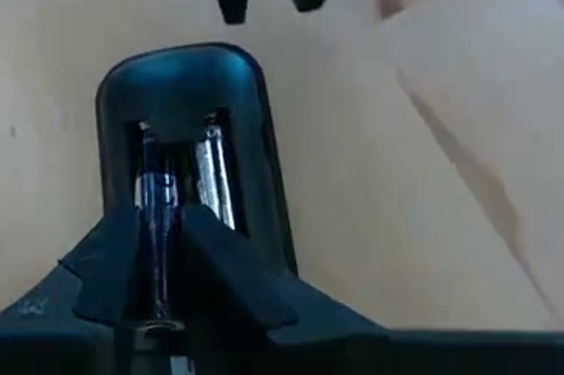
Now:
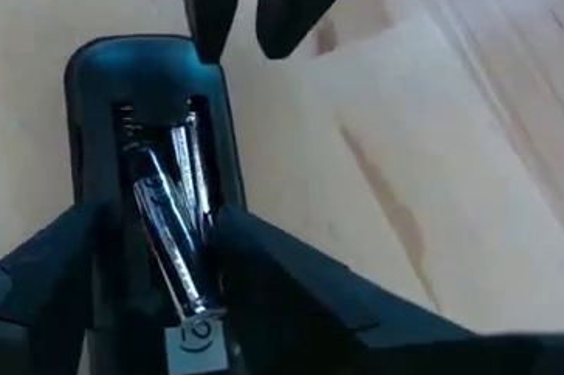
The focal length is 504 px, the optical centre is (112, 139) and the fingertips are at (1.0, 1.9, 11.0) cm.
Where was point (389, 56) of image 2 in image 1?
[469, 11]
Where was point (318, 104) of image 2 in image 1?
[384, 73]
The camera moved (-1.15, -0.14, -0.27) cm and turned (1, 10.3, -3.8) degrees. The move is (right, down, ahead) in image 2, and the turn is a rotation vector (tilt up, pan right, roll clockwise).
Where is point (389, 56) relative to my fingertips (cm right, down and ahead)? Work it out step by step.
Match in image 1: (469, 11)
Lens distortion: small
With the camera's turn undone = (469, 11) rotated by (-1, -10.3, 3.8) degrees = (353, 51)
Parallax in x = 353 - 389 = -36 px
Pixels from centre = 353 - 112 = 241 px
Depth = (focal length * move right - pixels from centre * move ahead) / parallax = (504 * (-1.15) - 241 * (-0.27)) / (-36) = (-579.6 - (-65.07)) / (-36) = -514.53 / (-36) = 14.3 cm
Right of the camera = (x - centre x) * depth / focal length = (389 - 112) * 14.3 / 504 = 7.9 cm
Down from the camera = (y - centre y) * depth / focal length = (56 - 139) * 14.3 / 504 = -2.4 cm
From the fingertips = (right, down, depth) - fingertips = (7.9, -2.4, 14.3) - (1.0, 1.9, 11.0) = (6.9, -4.3, 3.3) cm
Would closing now pinch that exact spot? no
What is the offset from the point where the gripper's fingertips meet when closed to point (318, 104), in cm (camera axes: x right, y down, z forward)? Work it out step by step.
Match in image 1: (384, 73)
Lens distortion: small
With the camera's turn undone = (384, 73) rotated by (-1, -10.3, 3.8) degrees = (279, 100)
Parallax in x = 279 - 318 = -39 px
Pixels from centre = 279 - 112 = 167 px
Depth = (focal length * move right - pixels from centre * move ahead) / parallax = (504 * (-1.15) - 167 * (-0.27)) / (-39) = (-579.6 - (-45.09)) / (-39) = -534.51 / (-39) = 13.7 cm
Right of the camera = (x - centre x) * depth / focal length = (318 - 112) * 13.7 / 504 = 5.6 cm
Down from the camera = (y - centre y) * depth / focal length = (104 - 139) * 13.7 / 504 = -1.0 cm
From the fingertips = (right, down, depth) - fingertips = (5.6, -1.0, 13.7) - (1.0, 1.9, 11.0) = (4.6, -2.9, 2.7) cm
Would closing now pinch that exact spot? no
